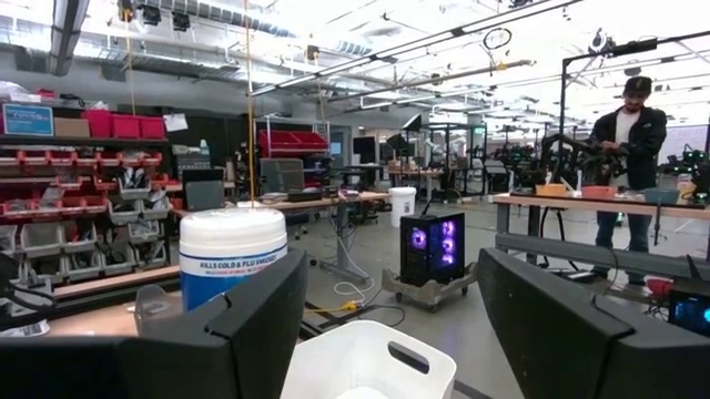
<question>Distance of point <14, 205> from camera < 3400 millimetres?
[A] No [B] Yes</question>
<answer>[B] Yes</answer>
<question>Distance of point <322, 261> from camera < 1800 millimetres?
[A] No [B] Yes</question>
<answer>[A] No</answer>
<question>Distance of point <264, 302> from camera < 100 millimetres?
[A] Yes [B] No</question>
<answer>[A] Yes</answer>
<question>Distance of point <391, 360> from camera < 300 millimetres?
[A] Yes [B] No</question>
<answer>[B] No</answer>
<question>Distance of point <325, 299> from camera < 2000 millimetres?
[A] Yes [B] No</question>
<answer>[B] No</answer>
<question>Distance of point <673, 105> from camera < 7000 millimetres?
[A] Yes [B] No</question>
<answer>[A] Yes</answer>
